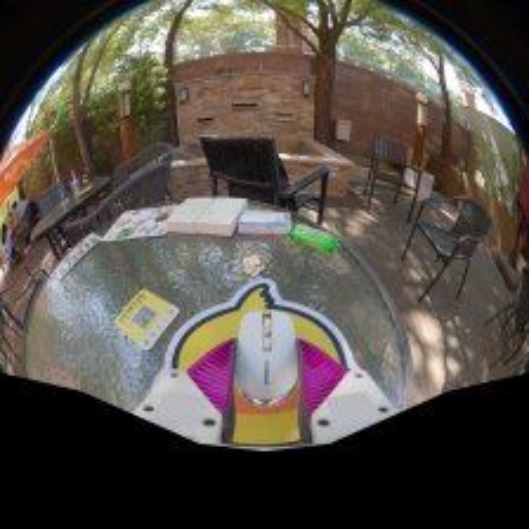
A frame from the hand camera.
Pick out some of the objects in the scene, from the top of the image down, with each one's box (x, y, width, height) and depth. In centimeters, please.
1. white box: [335, 120, 17, 22]; 330.1 cm
2. black wooden armchair: [201, 137, 130, 87]; 84.1 cm
3. wicker patio chair: [364, 137, 59, 87]; 306.6 cm
4. wicker patio chair: [64, 161, 106, 87]; 71.2 cm
5. white box: [404, 168, 31, 33]; 231.3 cm
6. white box: [194, 198, 54, 38]; 41.3 cm
7. white box: [165, 198, 50, 36]; 41.5 cm
8. sticker sheet: [102, 205, 73, 36]; 45.9 cm
9. white box: [239, 210, 51, 24]; 41.9 cm
10. green plastic bottle: [290, 224, 48, 29]; 37.7 cm
11. yellow QR code card: [113, 290, 66, 60]; 26.5 cm

